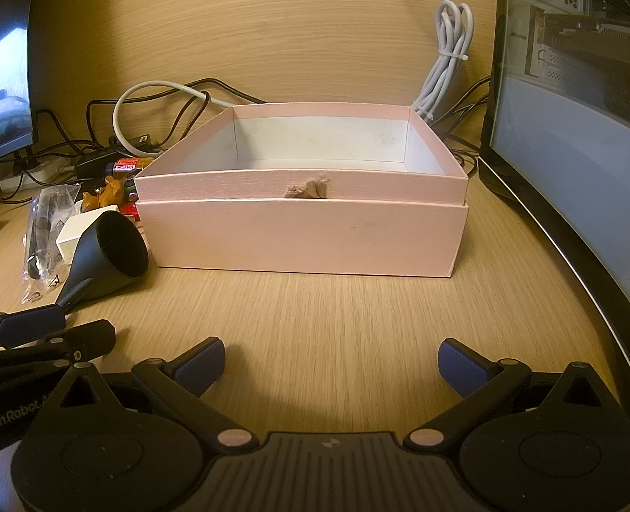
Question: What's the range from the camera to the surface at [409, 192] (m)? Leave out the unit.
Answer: 0.164

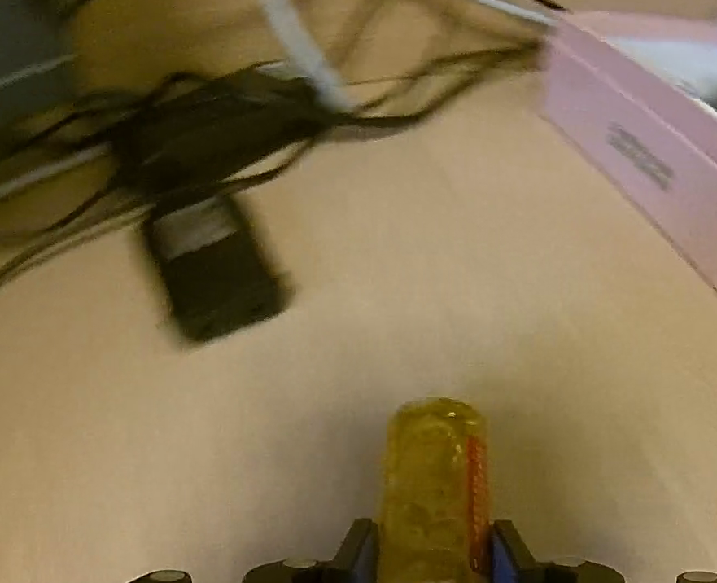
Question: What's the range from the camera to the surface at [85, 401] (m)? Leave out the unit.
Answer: 0.205

